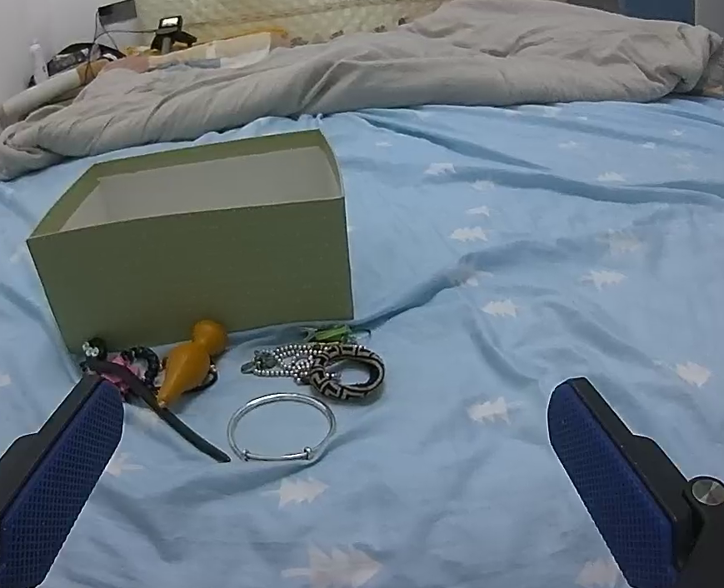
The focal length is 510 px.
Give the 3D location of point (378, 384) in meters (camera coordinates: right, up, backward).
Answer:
(0.011, -0.058, -0.324)

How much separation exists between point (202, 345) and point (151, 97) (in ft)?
2.601

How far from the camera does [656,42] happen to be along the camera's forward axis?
2.864 feet

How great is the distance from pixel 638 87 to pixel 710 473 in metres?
0.856

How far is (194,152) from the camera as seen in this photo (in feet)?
1.541

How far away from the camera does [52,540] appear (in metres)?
0.072

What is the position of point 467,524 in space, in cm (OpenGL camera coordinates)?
(5.4, -11.8, -23.8)

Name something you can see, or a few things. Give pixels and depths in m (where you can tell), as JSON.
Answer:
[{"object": "silver bangle", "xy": [282, 426]}, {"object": "rumpled grey duvet", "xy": [376, 77], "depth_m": 0.843}]

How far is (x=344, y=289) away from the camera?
37.1cm

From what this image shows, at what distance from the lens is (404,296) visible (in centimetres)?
40.0

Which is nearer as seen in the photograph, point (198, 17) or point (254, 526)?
point (254, 526)

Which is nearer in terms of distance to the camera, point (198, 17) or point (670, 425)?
point (670, 425)

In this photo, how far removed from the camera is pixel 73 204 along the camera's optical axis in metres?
0.401

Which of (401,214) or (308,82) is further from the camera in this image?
(308,82)

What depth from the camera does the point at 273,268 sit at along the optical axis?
0.357 metres

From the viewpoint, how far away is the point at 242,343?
0.376 m

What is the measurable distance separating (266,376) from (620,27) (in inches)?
44.04

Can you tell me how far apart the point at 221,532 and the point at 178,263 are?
192 mm
